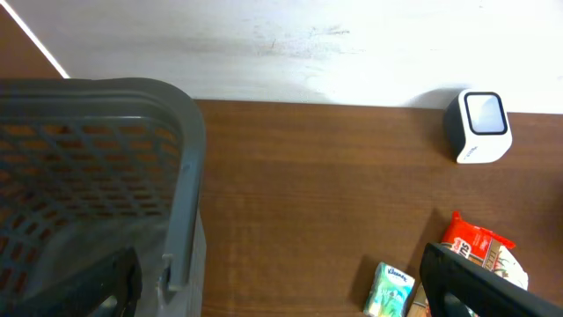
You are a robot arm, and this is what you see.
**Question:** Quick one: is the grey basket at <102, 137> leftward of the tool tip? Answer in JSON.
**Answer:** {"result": true}

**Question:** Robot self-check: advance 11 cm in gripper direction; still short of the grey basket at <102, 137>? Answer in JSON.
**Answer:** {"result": true}

